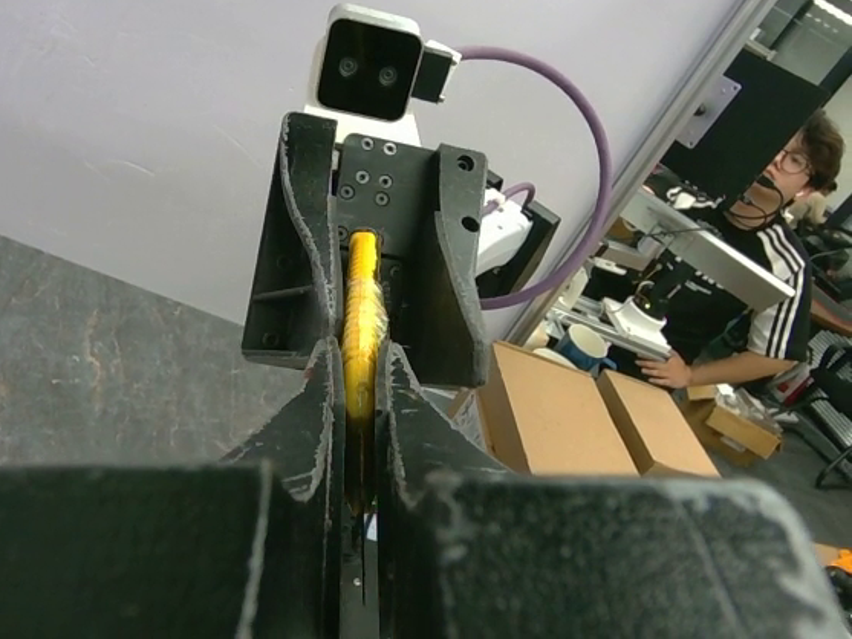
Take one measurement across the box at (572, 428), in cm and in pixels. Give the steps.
Physical size ≈ 21.3 cm
Edge pixels: (477, 395), (626, 448)
Apparent size = √((626 − 477)² + (448 − 395)²) = 158 px
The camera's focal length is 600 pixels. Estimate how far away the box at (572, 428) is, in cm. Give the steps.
Distance from the camera = focal length × physical size / apparent size = 600 × 21.3 / 158 = 80.9 cm
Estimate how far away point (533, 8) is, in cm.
76.5
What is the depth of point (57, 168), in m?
0.878
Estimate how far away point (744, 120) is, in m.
0.911
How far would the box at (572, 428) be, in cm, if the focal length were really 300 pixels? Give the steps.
Distance from the camera = focal length × physical size / apparent size = 300 × 21.3 / 158 = 40.4 cm
